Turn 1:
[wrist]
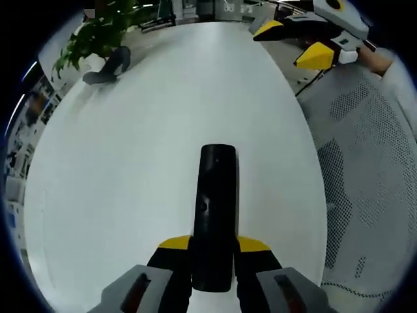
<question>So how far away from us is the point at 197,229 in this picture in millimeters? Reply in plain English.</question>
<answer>It's roughly 110 millimeters from the lens.</answer>
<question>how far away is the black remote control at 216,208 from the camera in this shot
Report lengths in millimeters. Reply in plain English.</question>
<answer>About 115 millimeters from the camera.</answer>
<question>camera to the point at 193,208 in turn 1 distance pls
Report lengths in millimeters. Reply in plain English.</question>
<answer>135 millimeters.</answer>
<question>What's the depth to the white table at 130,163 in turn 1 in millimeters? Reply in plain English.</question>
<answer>It's roughly 155 millimeters from the lens.</answer>
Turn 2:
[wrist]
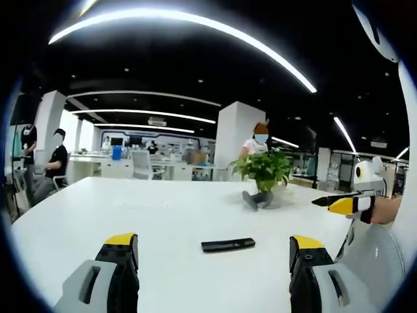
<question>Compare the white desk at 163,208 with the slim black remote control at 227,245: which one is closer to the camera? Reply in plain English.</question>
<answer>The nearer one is the slim black remote control.</answer>
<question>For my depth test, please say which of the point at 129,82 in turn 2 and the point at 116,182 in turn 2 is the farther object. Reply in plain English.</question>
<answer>The point at 129,82 in turn 2, by depth.</answer>
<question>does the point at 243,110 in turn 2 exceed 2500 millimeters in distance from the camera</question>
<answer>Yes.</answer>
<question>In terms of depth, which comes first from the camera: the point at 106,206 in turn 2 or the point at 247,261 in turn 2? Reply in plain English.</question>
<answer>The point at 247,261 in turn 2.</answer>
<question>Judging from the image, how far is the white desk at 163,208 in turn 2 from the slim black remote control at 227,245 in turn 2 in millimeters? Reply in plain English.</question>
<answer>Roughly 336 millimeters in a straight line.</answer>
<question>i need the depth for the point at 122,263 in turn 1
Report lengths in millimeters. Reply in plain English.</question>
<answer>I'd estimate 106 millimeters.</answer>
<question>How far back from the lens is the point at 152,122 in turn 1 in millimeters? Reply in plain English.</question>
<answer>180 millimeters from the camera.</answer>
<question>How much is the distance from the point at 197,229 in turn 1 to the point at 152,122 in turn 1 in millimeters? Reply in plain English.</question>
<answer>It's about 159 millimeters.</answer>
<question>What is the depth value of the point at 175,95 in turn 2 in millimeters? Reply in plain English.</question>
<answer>About 3108 millimeters from the camera.</answer>
